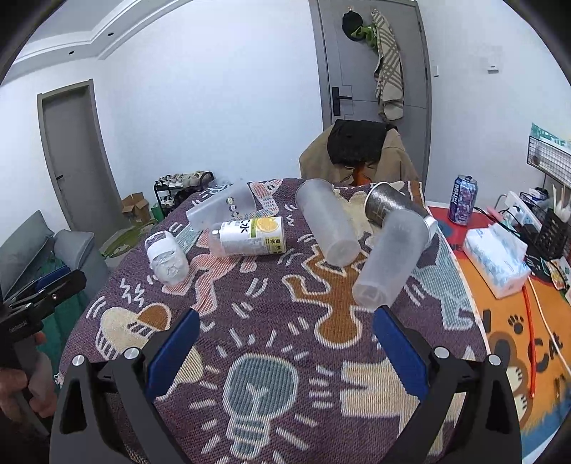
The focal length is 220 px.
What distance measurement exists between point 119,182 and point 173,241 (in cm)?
278.6

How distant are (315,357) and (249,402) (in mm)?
90

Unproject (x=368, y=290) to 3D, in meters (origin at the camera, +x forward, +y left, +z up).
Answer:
(0.247, -0.100, -0.056)

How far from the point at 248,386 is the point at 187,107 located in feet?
7.010

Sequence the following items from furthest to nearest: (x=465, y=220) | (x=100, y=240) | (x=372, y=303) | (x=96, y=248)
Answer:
(x=100, y=240) → (x=96, y=248) → (x=465, y=220) → (x=372, y=303)

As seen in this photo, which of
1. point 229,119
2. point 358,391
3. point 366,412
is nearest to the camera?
point 366,412

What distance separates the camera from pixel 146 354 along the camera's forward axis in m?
0.064

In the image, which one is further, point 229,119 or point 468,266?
point 229,119

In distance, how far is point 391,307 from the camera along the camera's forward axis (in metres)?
0.264

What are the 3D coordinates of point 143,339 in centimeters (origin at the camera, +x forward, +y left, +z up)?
(24.5, 20.3, -13.6)

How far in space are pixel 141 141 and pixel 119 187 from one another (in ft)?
2.685

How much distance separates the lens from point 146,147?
1846 mm

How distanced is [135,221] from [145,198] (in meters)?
0.336

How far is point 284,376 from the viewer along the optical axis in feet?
0.684

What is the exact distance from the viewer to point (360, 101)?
1329mm

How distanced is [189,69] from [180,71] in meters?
0.102

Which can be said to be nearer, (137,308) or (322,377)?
(322,377)

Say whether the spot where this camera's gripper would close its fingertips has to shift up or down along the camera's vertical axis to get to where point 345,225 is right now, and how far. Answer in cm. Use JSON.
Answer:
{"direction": "up", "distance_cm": 6.7}

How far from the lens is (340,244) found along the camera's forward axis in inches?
12.46

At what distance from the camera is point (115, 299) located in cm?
30.8

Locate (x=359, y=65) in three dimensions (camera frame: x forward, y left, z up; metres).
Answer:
(1.152, -0.549, 1.334)

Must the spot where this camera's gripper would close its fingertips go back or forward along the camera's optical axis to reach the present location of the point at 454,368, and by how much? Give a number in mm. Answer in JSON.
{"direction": "back", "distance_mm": 78}

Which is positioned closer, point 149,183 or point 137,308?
point 137,308

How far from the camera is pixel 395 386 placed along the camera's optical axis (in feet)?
0.573

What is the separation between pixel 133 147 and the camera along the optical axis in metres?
1.855

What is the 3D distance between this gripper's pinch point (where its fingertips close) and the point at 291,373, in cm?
13.2

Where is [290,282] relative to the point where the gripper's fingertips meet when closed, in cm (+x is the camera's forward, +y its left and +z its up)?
(19.7, -0.7, -2.1)
